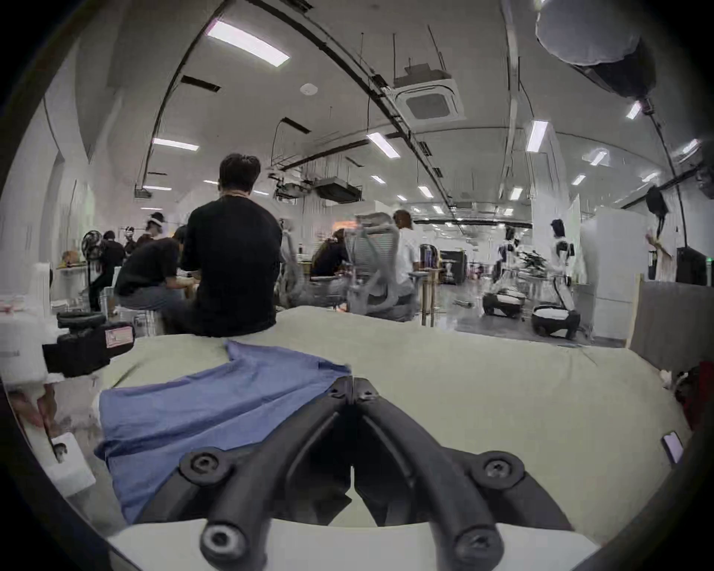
Which is farther away in this picture, the spot at (309, 226) or the spot at (327, 310)? Answer: spot at (309, 226)
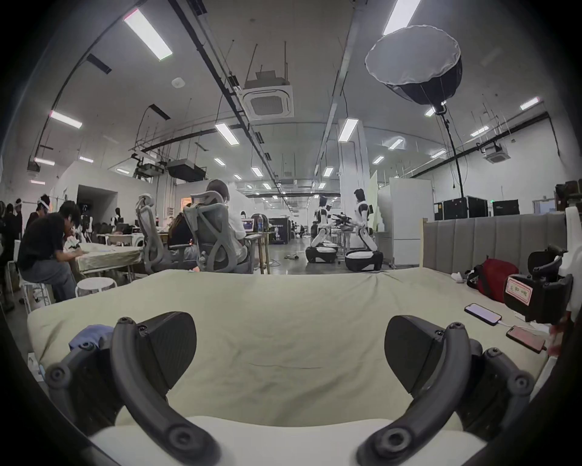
Which is farther away in this picture, the spot at (377, 199) or the spot at (280, 272)? Answer: spot at (377, 199)
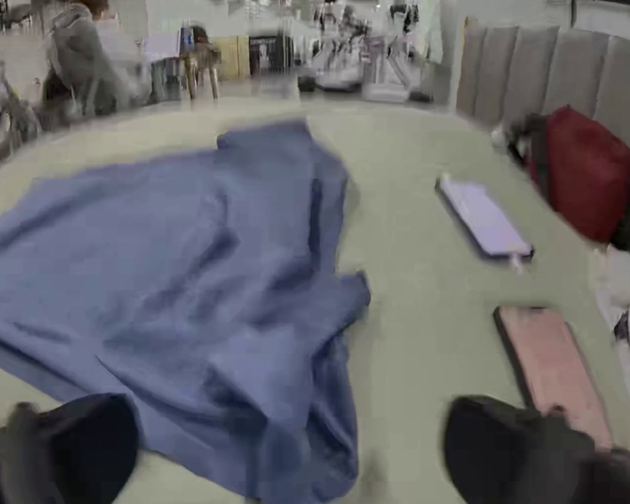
Which is farther away in this picture, the spot at (139, 167) or the spot at (180, 379)? Answer: spot at (139, 167)
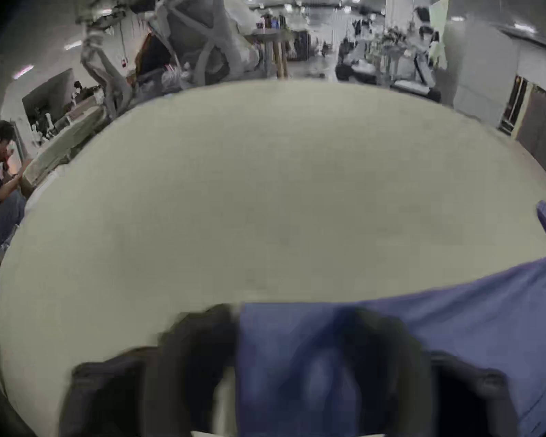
Which is farther away in this picture, the spot at (237, 180) or the spot at (367, 192)? Answer: spot at (237, 180)
